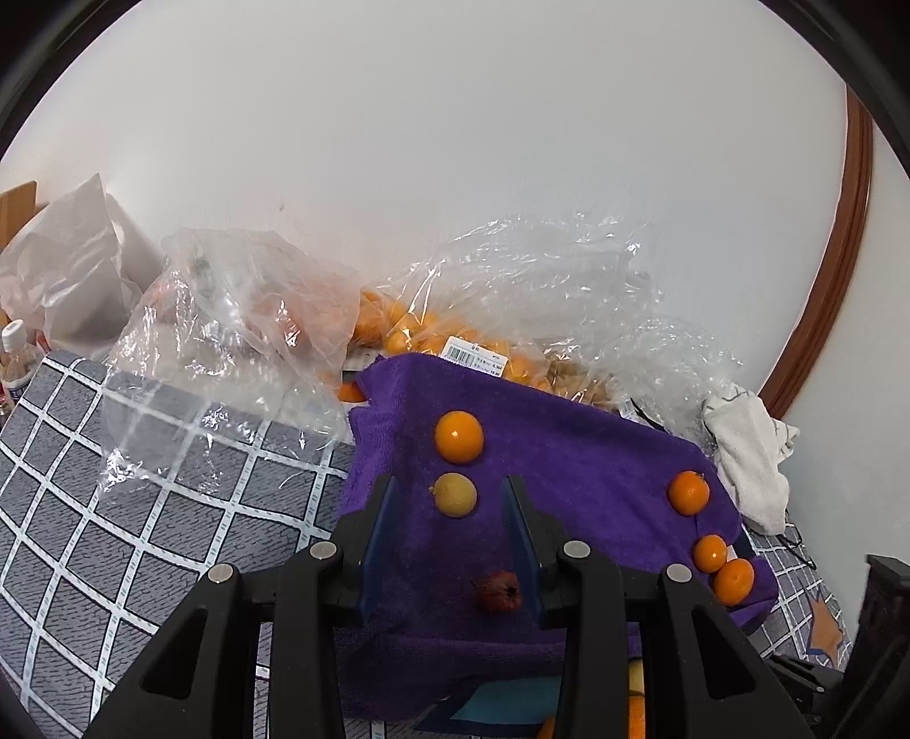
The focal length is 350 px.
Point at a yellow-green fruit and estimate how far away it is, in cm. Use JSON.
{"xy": [454, 495], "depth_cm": 18.7}
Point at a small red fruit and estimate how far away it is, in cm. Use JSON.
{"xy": [499, 592], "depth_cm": 14.5}
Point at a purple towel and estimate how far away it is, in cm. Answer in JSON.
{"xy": [569, 472], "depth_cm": 26.6}
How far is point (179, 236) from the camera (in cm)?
20.6
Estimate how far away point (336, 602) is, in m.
0.064
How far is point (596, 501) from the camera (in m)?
0.246
